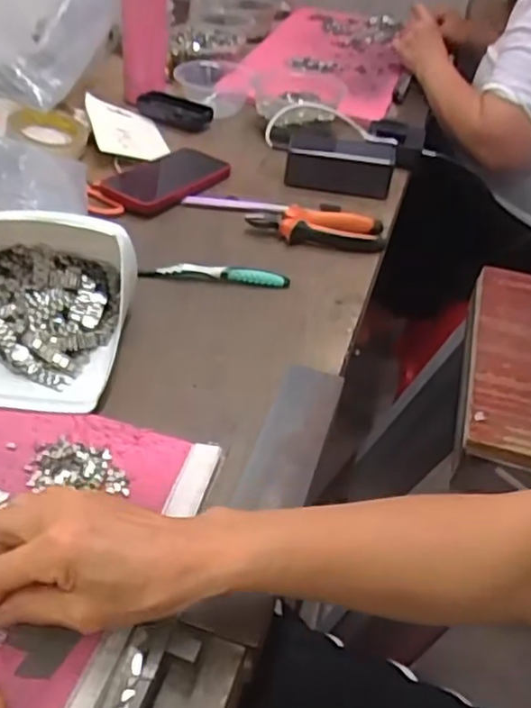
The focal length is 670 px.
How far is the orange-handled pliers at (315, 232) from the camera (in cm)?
74.8
